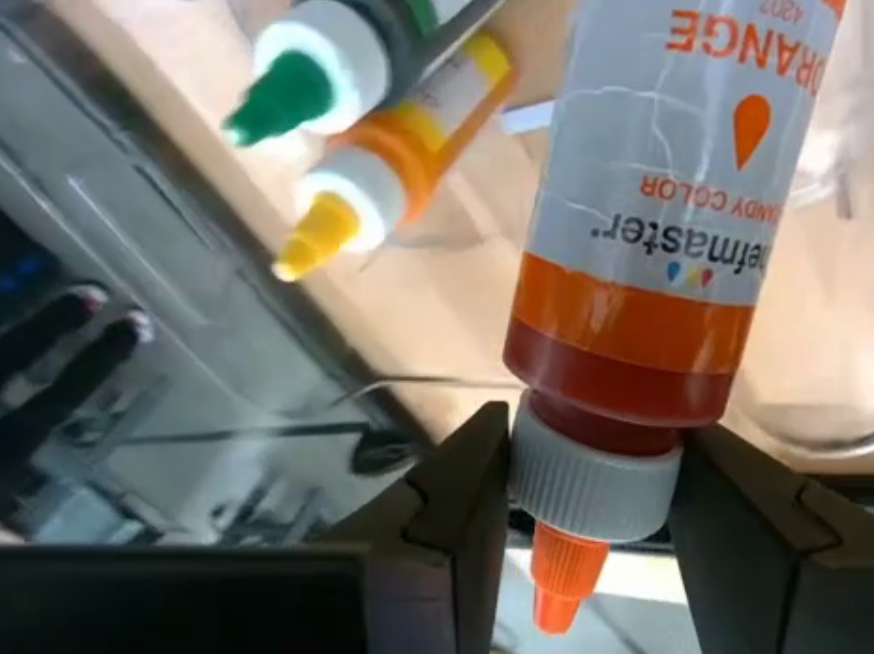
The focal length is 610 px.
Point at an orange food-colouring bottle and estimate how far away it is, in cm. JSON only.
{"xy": [696, 51], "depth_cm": 7.2}
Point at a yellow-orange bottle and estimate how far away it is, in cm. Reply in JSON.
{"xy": [366, 188], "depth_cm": 15.7}
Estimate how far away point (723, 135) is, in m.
0.074
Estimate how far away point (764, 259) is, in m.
0.084
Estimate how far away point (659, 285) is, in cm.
7.7
